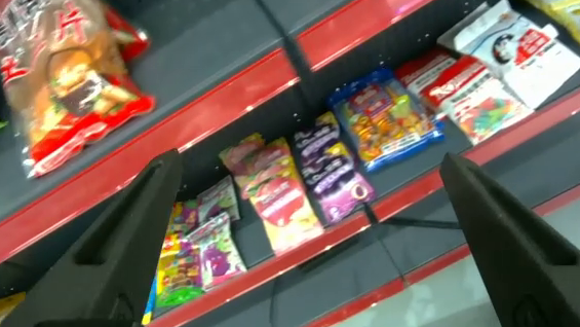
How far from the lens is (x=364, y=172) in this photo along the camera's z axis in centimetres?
69.7

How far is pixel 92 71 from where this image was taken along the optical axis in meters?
0.37

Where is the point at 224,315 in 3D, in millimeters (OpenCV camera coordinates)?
(-208, 481, 1054)

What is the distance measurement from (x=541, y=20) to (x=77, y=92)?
0.88 meters

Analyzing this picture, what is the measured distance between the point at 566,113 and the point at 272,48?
24.02 inches

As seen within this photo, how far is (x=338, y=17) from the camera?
34.6 cm

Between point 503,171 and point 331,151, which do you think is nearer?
point 331,151

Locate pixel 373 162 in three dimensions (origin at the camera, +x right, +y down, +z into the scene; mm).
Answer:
(165, 1, 677)

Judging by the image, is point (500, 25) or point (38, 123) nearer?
point (38, 123)

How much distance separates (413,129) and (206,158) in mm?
476

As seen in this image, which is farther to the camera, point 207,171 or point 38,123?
point 207,171

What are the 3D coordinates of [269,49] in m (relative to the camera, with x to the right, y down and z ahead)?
(-0.021, -0.116, 0.354)

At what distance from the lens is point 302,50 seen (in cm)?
35.5

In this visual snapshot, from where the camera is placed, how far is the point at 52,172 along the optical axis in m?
0.40

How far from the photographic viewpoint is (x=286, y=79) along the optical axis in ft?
1.19

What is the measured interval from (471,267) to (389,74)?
62.8cm

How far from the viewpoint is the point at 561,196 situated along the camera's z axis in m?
0.92

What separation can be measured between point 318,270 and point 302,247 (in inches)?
15.15

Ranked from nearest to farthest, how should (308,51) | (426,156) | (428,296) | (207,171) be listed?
1. (308,51)
2. (426,156)
3. (207,171)
4. (428,296)

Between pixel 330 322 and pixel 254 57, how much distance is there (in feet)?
2.83

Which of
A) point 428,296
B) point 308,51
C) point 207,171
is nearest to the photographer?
point 308,51

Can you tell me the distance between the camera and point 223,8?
0.45 m

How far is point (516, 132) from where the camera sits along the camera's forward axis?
642 millimetres
